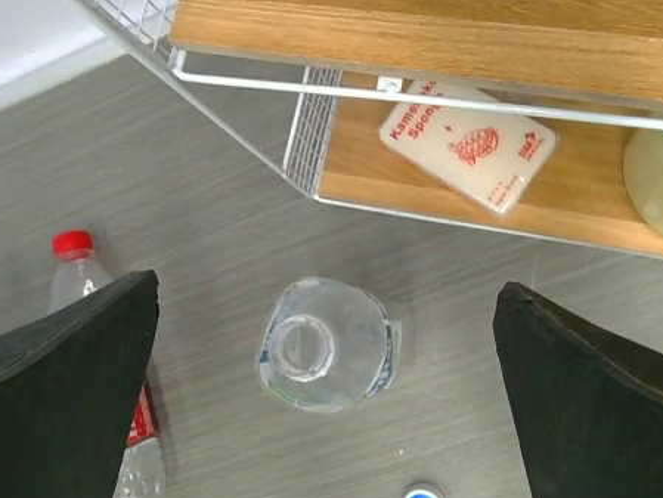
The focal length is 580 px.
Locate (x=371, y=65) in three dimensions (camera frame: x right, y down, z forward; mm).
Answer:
(15, -70, 218)

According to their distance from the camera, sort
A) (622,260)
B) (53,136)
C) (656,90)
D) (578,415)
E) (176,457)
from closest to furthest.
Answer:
1. (578,415)
2. (656,90)
3. (622,260)
4. (176,457)
5. (53,136)

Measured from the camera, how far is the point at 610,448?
0.088 m

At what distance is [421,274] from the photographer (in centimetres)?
45.0

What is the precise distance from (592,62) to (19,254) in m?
0.529

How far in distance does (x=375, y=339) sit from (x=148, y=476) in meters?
0.253

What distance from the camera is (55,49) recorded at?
57.2 cm

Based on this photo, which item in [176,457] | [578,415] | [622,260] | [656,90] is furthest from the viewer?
[176,457]

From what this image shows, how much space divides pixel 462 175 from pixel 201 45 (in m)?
0.229

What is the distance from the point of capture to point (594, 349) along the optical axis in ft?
0.319

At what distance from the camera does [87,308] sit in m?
0.117

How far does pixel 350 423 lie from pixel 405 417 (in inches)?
1.67

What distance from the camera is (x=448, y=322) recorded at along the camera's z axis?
440 mm

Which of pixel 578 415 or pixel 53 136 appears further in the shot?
pixel 53 136

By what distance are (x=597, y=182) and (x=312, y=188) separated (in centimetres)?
21.5

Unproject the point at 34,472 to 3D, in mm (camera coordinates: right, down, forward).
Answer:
(-47, 35, 93)

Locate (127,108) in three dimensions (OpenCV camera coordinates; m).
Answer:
(-0.192, -0.132, 0.539)

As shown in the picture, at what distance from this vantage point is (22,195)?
1.826ft

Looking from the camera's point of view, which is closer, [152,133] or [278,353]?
[278,353]

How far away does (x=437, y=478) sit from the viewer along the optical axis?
1.406ft

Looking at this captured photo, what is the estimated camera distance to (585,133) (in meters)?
0.419

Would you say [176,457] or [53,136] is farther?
[53,136]

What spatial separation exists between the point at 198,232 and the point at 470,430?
0.273m
